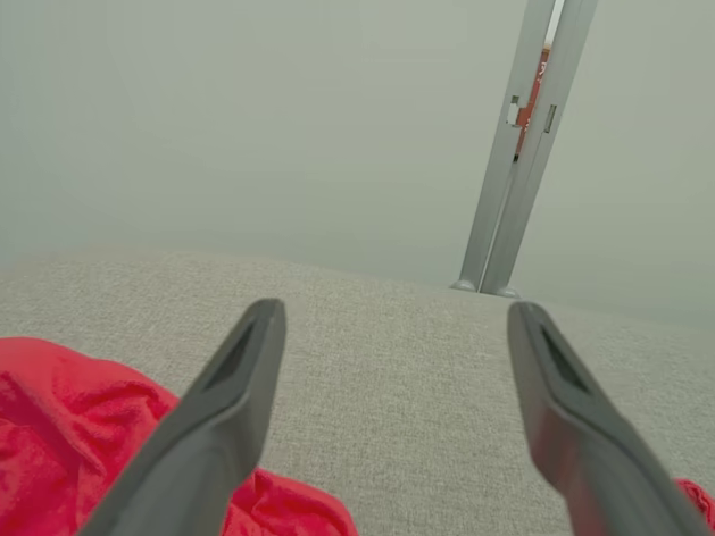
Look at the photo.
- depth check: the surface at column 119, row 525 vs the surface at column 88, row 215, which is farther
- Farther: the surface at column 88, row 215
- Based on this photo, what's the distance between the surface at column 119, row 525 and the surface at column 332, row 474?
- About 8.5 inches.
- Quick one: depth of the surface at column 332, row 474?
- It's roughly 10.4 inches from the lens.
- What is the depth value of the surface at column 57, row 377?
- Around 8.6 inches.
